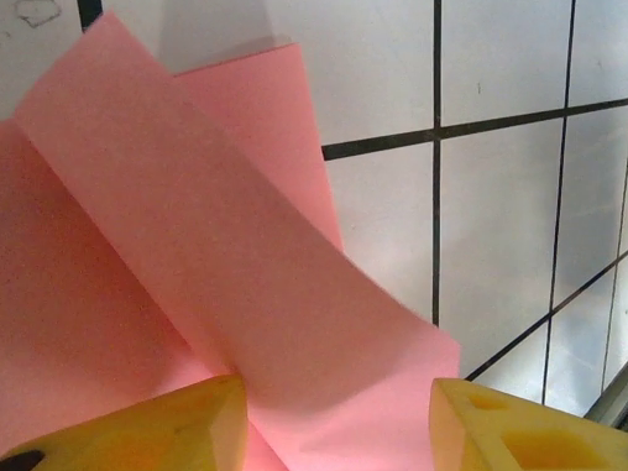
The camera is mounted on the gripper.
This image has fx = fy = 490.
1. Distance of the surface at column 450, row 414 from the lens? Use inches.
3.1
2. What is the range offset of the surface at column 492, row 58 behind the surface at column 390, row 329? Use inches.
2.7
3. Please determine how far apart the surface at column 245, row 230 and the surface at column 612, row 413 are. Use inches.
14.9
